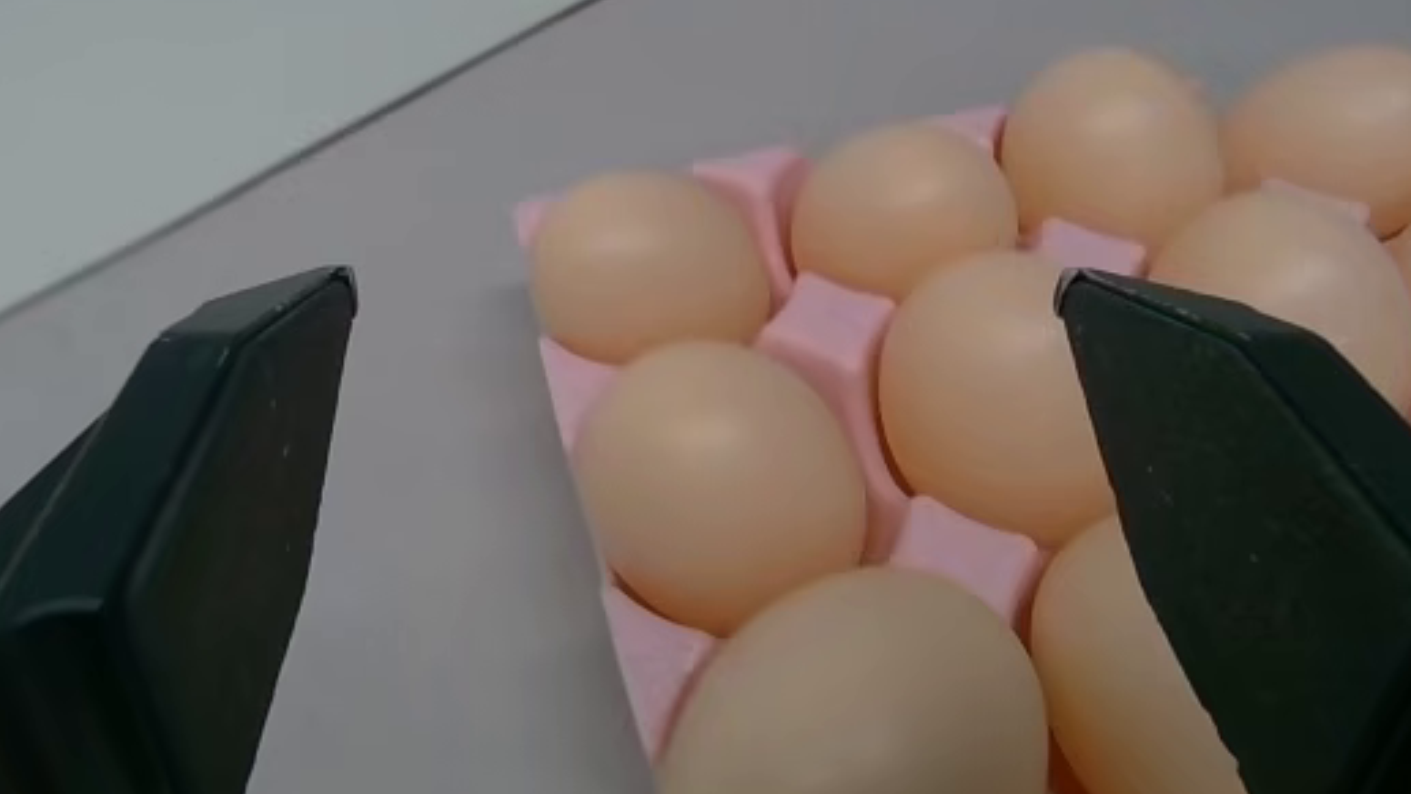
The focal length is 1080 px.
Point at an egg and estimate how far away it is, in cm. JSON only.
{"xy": [869, 724], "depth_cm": 11.7}
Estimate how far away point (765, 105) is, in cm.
26.8
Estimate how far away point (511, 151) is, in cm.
25.5
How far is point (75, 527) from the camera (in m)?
0.063
